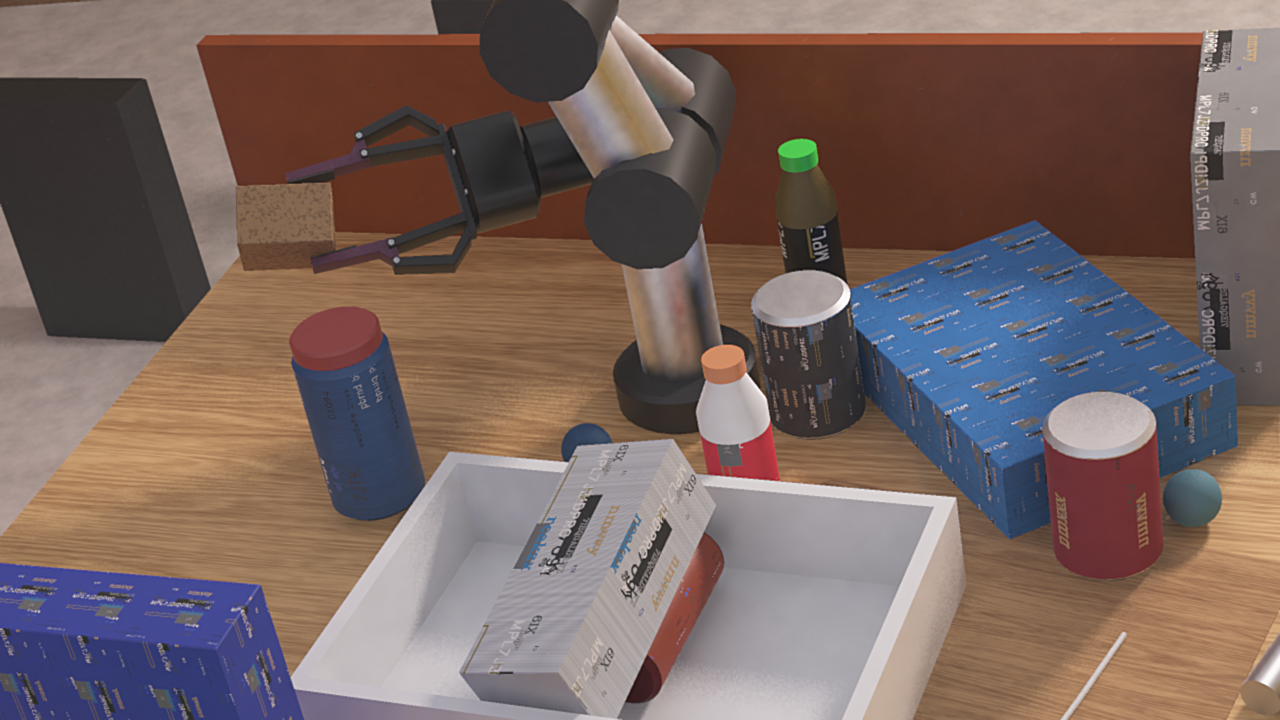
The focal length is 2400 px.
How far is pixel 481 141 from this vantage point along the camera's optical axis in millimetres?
1862

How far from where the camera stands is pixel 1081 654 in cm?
156.6

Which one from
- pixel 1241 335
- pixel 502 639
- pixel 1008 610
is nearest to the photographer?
pixel 502 639

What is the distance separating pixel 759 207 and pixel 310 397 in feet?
1.550

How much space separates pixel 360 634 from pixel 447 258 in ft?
1.161

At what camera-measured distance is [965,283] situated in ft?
6.059

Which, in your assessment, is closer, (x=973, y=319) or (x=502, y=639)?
(x=502, y=639)

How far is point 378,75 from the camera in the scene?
2.101 metres

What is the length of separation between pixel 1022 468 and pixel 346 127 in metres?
0.775

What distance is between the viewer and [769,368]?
1795mm

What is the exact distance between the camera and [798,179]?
1.894 metres

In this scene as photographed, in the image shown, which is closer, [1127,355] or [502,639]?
[502,639]

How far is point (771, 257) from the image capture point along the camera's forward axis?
80.77 inches

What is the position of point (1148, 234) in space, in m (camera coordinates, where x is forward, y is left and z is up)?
(1.941, -0.411, 0.101)

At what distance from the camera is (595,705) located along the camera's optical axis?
1494 mm

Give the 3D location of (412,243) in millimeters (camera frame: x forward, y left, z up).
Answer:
(1862, 176, 90)

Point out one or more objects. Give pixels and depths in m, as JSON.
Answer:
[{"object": "box", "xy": [592, 581], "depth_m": 1.515}, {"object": "ball", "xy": [1192, 498], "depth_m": 1.632}]

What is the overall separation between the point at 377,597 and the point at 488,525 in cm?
14.6
